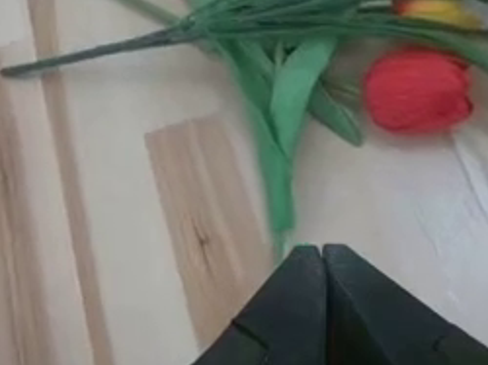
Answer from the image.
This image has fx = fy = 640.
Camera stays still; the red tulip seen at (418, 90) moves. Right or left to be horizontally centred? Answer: Left.
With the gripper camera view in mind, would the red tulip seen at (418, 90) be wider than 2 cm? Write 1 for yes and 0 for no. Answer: 1
